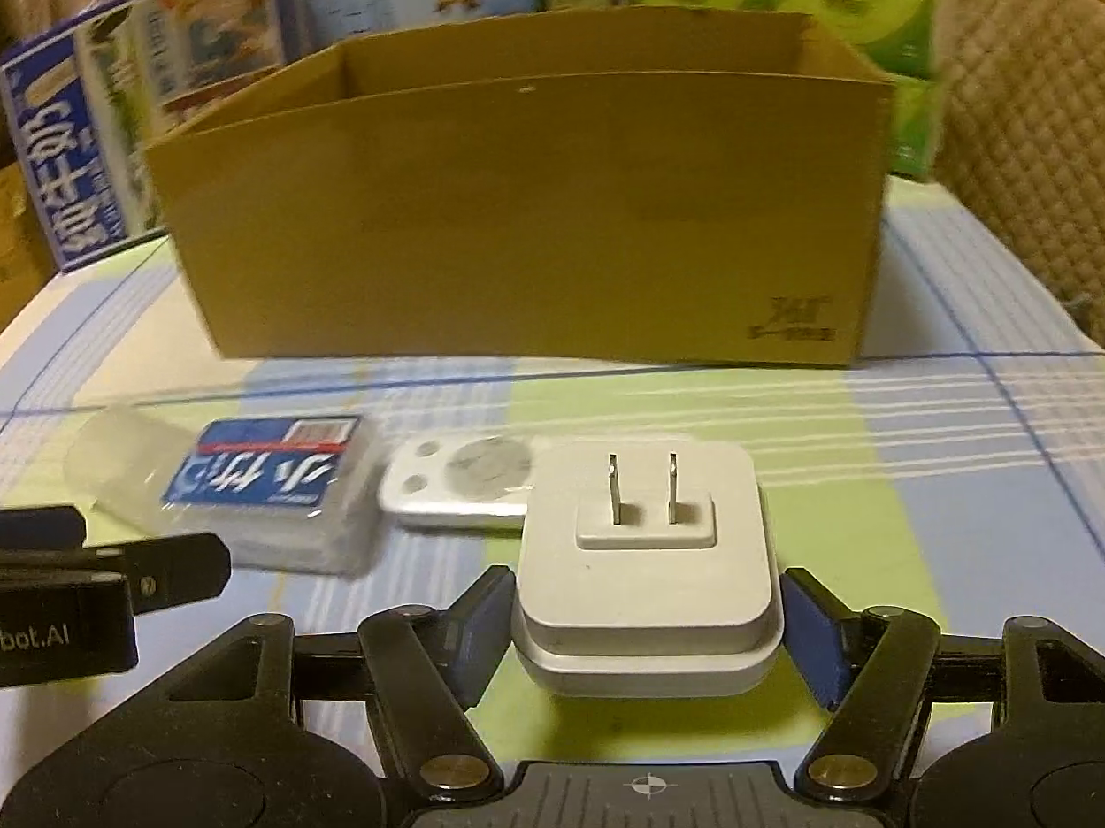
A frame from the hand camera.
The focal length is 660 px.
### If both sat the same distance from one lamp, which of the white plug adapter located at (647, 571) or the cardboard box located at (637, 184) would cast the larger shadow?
The cardboard box.

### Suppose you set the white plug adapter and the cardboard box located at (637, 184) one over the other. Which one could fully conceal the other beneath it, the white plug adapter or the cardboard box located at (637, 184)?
The cardboard box.

